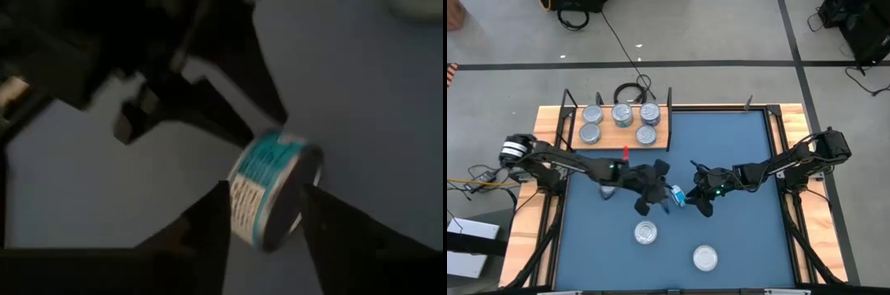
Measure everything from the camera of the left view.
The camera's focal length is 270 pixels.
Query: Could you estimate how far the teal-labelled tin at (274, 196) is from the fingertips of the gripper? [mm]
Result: Approx. 40 mm.
